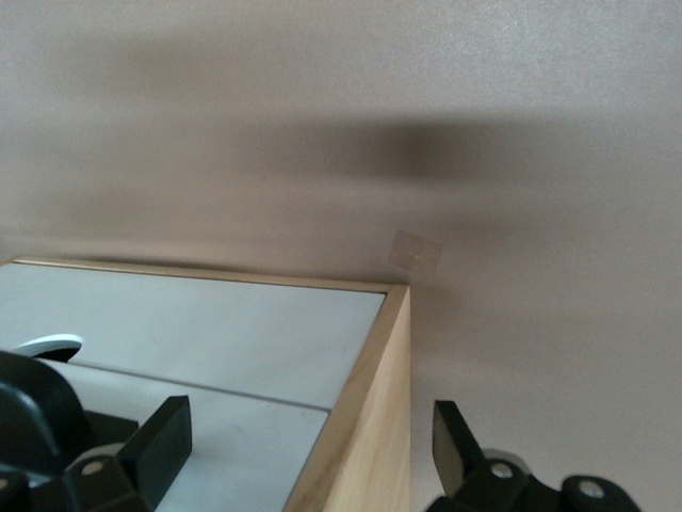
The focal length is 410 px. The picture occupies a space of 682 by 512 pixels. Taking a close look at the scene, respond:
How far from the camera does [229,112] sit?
24.6 cm

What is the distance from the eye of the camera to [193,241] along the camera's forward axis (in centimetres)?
29.1

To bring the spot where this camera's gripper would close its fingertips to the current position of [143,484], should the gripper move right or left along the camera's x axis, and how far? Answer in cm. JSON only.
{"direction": "left", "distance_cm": 4.5}

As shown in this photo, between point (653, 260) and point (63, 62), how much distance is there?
369 mm

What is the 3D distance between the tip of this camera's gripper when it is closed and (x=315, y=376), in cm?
2.0

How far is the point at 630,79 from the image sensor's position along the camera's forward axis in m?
0.18

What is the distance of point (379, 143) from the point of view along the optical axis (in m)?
0.23

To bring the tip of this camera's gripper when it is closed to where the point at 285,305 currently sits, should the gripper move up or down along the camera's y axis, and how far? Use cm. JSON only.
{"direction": "up", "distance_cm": 3.2}

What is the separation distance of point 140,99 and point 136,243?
0.10m

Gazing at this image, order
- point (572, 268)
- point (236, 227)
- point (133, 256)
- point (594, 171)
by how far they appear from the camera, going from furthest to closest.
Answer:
point (133, 256)
point (236, 227)
point (572, 268)
point (594, 171)

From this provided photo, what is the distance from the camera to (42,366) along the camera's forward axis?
0.15 m

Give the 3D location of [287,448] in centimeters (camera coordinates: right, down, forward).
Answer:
(-2.0, 6.9, 14.8)

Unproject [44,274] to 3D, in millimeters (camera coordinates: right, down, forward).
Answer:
(-225, 13, 307)

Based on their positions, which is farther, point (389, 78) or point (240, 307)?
point (240, 307)

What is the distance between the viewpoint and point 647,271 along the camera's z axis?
0.692 ft

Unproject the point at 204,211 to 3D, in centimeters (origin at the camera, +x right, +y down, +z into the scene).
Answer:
(-9.4, -3.1, 27.8)

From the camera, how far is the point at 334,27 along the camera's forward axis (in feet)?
0.69

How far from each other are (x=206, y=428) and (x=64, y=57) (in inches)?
10.12

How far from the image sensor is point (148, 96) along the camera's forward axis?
0.26 meters

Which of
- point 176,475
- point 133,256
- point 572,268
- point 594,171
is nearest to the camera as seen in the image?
point 176,475

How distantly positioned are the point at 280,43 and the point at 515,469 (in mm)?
221

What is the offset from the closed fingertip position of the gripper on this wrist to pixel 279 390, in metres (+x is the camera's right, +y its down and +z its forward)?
(-0.016, -0.003, 0.012)

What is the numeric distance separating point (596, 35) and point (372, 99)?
105 mm

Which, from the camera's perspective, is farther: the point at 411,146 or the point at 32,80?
the point at 32,80

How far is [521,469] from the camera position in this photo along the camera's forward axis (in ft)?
0.34

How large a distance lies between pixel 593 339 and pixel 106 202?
33.5 cm

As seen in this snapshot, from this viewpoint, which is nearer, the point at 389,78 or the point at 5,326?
the point at 389,78
